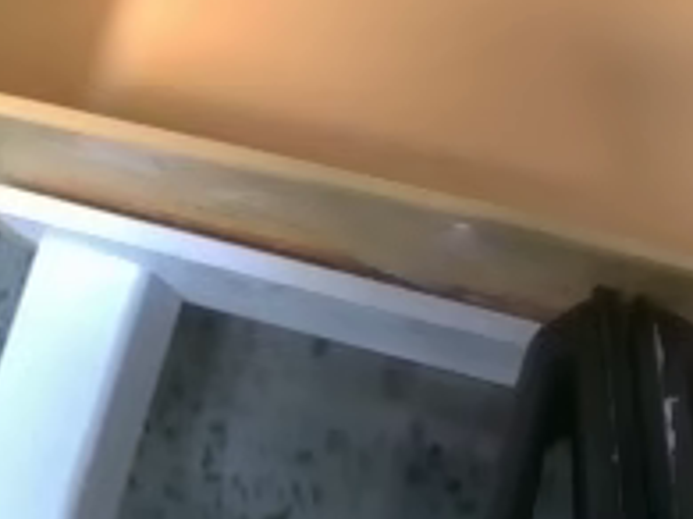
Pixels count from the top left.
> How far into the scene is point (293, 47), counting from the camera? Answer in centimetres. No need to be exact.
Roughly 17cm.
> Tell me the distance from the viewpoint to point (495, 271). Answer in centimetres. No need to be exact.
Roughly 13cm.
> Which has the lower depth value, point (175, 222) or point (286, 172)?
Point (286, 172).
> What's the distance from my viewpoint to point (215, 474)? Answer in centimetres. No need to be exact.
Roughly 18cm.
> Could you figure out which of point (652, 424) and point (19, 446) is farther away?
Point (19, 446).
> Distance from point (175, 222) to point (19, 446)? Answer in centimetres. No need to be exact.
Roughly 3cm.
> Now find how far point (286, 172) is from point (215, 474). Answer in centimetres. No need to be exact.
Roughly 8cm.
